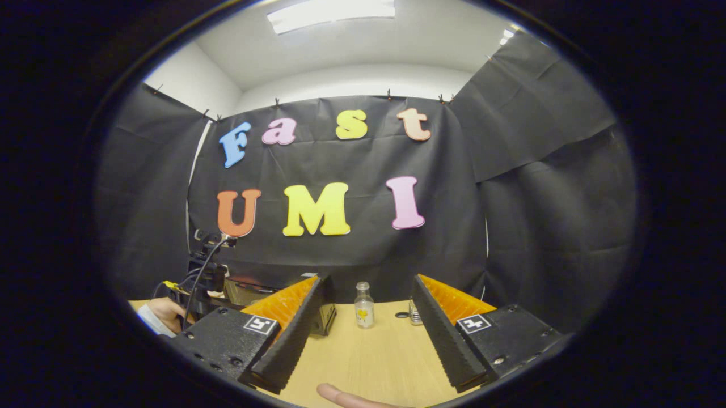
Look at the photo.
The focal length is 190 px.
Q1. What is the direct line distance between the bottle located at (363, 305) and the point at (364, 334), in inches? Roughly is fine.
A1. Somewhere around 5 inches.

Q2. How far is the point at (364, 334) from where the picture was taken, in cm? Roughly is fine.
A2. It's 45 centimeters away.

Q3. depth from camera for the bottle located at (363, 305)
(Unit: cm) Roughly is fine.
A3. Maybe 49 centimeters.

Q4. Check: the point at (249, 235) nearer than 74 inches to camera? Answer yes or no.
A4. Yes.

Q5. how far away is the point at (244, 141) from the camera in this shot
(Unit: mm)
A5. The depth is 947 millimeters.

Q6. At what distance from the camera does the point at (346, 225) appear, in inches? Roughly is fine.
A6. 35 inches, roughly.

